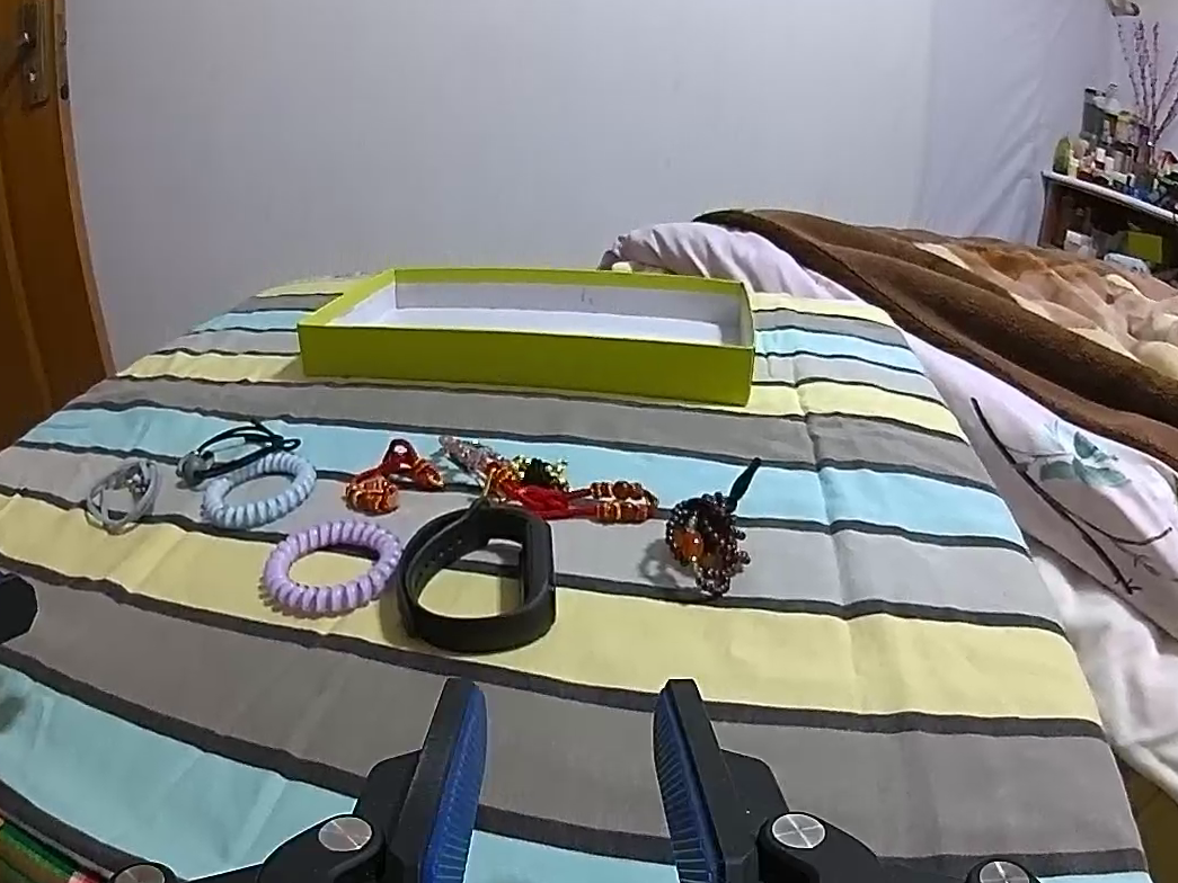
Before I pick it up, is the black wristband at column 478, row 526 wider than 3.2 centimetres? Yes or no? yes
